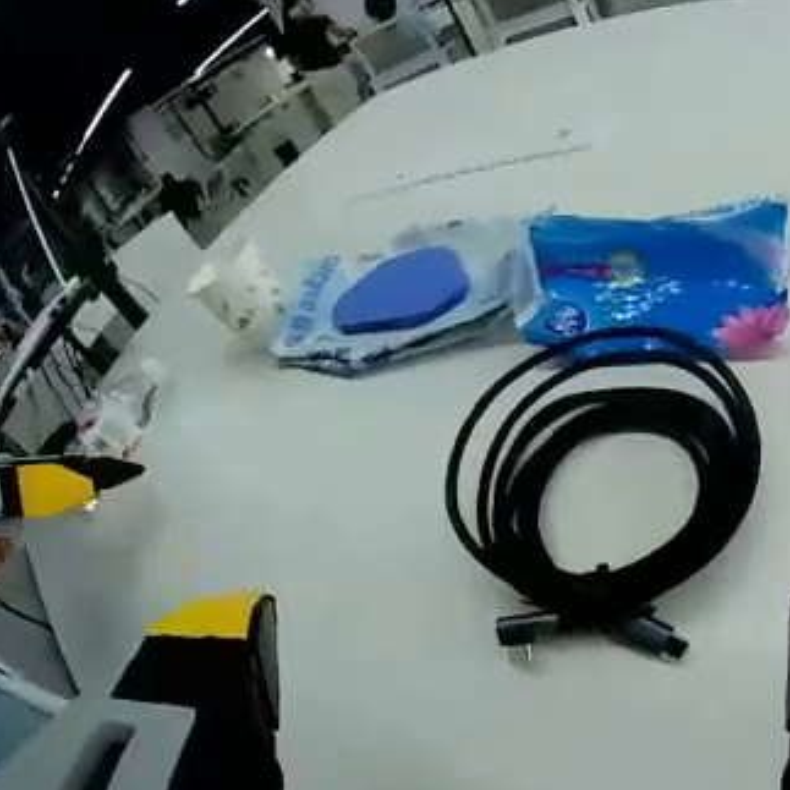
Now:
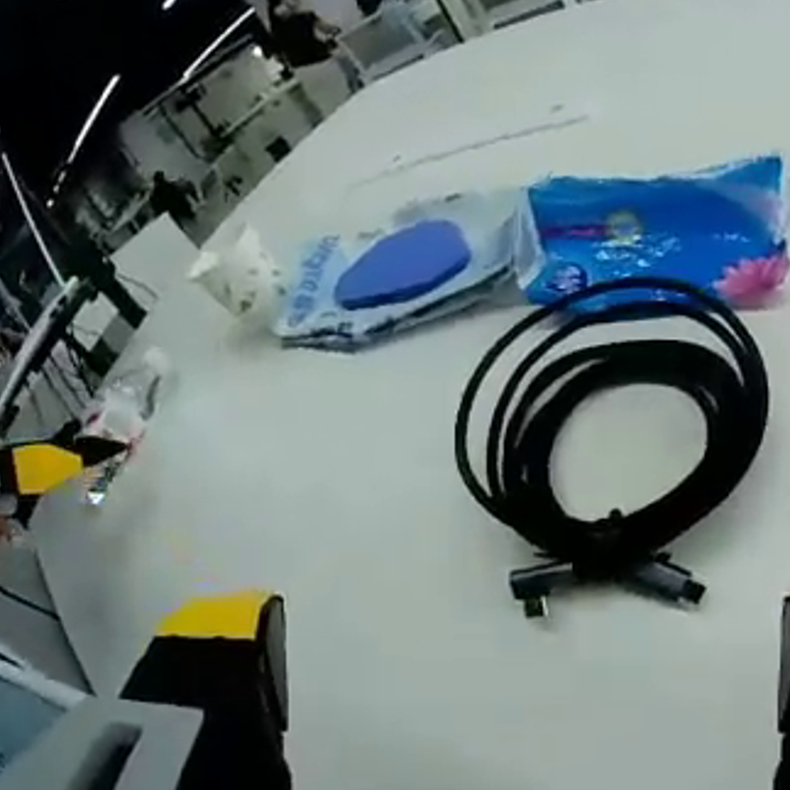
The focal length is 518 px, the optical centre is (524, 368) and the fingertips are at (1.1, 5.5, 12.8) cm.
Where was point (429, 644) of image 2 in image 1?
[416, 681]
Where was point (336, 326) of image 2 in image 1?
[333, 351]
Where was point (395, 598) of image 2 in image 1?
[384, 632]
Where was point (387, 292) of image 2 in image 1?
[385, 319]
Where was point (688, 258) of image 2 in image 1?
[688, 303]
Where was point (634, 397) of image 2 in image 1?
[626, 446]
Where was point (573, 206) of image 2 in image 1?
[574, 245]
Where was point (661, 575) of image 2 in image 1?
[644, 630]
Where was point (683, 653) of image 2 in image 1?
[664, 704]
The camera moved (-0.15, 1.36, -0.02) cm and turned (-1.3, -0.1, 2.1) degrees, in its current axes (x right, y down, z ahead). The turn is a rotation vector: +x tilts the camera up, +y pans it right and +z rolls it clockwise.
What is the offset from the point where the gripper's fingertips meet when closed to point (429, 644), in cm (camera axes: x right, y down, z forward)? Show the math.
Match in image 1: (416, 681)
Lens distortion: too large to triangulate
Estimated depth ~ 17.1 cm
Right of the camera ~ -3.5 cm
Down from the camera ~ 10.3 cm
Offset = (right, down, depth) - fingertips = (-3.5, 10.3, 17.1) - (1.1, 5.5, 12.8) = (-4.6, 4.8, 4.3) cm
Between the fingers? no
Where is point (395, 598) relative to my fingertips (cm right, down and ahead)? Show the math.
Match in image 1: (384, 632)
Lens distortion: too large to triangulate
Estimated depth ~ 19.1 cm
Right of the camera ~ -5.2 cm
Down from the camera ~ 9.3 cm
Offset = (right, down, depth) - fingertips = (-5.2, 9.3, 19.1) - (1.1, 5.5, 12.8) = (-6.3, 3.8, 6.3) cm
Between the fingers? no
